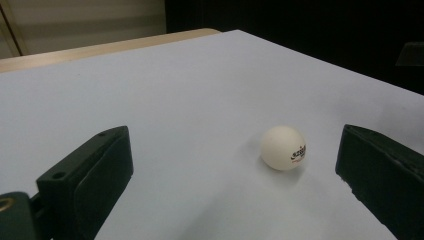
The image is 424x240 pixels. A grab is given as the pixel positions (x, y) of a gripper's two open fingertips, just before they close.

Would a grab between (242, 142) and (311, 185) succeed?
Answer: Yes

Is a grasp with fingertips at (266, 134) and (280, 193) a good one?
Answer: Yes

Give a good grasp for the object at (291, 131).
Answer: [[247, 146], [309, 175]]

